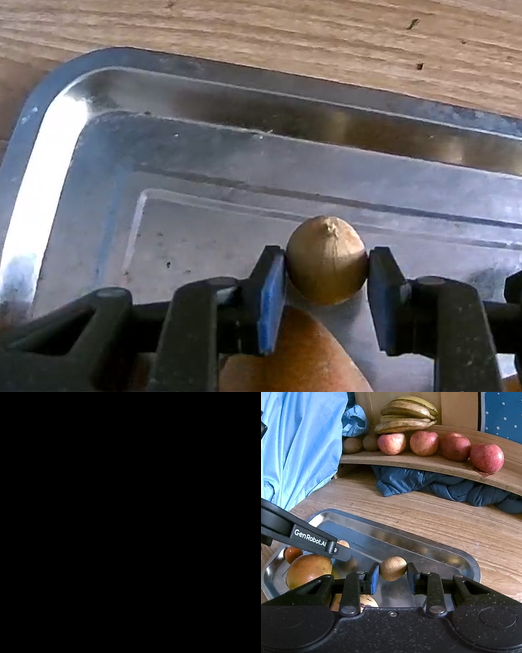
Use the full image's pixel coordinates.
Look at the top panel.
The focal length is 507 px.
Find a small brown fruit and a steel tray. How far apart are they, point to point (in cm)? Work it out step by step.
Small brown fruit: at (325, 257), depth ≈ 14.1 cm
Steel tray: at (61, 108), depth ≈ 17.6 cm
Offset across the image ≈ 11.2 cm
Depth offset = 17.6 − 14.1 = 3.5 cm
Total distance = √(offset across the image² + depth offset²) = √(11.2² + 3.5²) = 11.7 cm
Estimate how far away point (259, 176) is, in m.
0.193
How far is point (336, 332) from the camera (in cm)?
17.2
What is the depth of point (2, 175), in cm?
15.7
